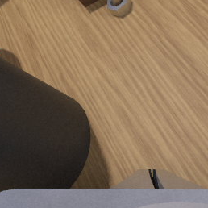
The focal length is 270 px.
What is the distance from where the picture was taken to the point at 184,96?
0.161 metres

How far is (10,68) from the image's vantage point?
14.0 centimetres

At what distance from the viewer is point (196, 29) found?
0.171 metres

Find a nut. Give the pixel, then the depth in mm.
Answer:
(118,0), 207 mm

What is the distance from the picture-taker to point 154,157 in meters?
0.160

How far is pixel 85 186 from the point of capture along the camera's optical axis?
0.575 ft

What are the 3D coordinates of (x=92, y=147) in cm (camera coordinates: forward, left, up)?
(18.1, 0.7, -2.8)

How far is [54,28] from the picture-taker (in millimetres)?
236

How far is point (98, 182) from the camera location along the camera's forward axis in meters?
0.172

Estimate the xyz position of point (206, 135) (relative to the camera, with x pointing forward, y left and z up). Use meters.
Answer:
(0.149, -0.057, -0.017)

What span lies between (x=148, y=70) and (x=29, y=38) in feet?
0.403

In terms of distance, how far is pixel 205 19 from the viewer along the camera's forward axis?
0.557ft
